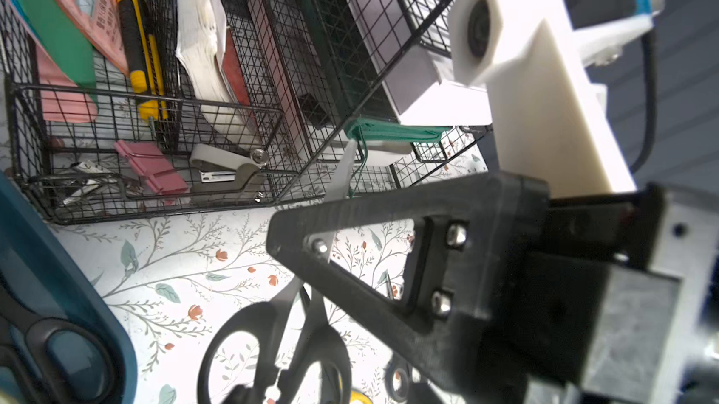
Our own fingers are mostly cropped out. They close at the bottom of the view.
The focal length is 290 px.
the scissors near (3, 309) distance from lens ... 0.181 m.
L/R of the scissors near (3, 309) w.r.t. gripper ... Left.
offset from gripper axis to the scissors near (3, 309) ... 0.206 m to the left, then 0.033 m down.
